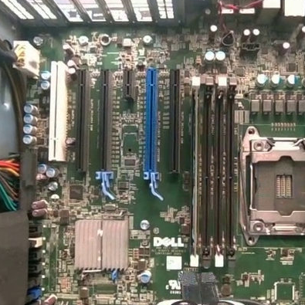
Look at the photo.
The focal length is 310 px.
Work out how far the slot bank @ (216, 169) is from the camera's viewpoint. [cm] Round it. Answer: 26 cm
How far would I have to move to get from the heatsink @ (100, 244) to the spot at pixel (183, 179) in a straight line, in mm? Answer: 91 mm
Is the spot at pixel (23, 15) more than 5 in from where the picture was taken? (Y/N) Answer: Y
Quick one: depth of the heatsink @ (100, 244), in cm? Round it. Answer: 26 cm
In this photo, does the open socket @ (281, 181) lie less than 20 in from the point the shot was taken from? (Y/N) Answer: Y
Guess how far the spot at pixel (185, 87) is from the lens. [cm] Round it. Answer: 27 cm
